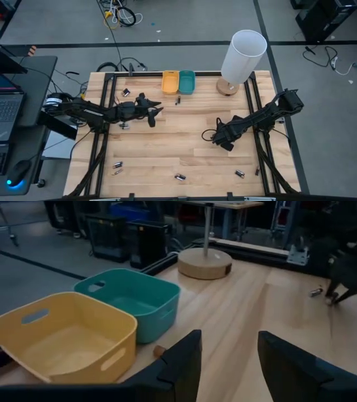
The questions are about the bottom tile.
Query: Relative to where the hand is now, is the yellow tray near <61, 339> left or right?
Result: left
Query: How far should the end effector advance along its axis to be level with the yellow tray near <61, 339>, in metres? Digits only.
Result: 0.171
